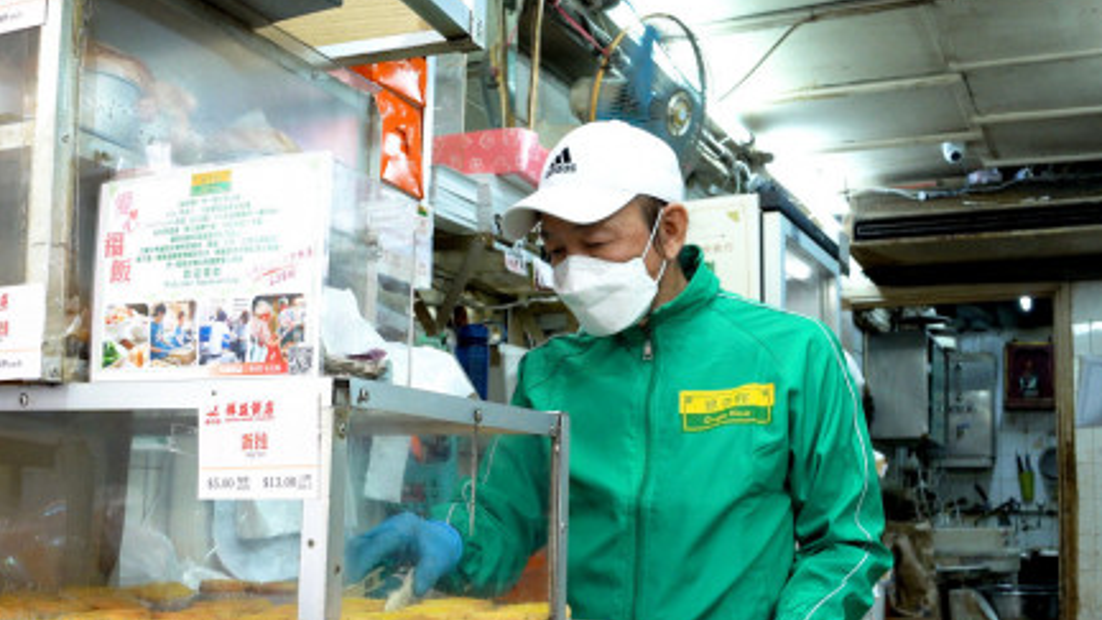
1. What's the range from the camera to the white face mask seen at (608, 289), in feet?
5.8 feet
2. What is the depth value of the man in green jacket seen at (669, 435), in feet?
5.9 feet
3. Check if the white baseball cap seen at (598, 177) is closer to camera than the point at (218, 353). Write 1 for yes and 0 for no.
0
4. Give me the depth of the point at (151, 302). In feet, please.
4.0 feet
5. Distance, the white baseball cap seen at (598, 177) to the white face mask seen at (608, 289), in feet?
0.5 feet
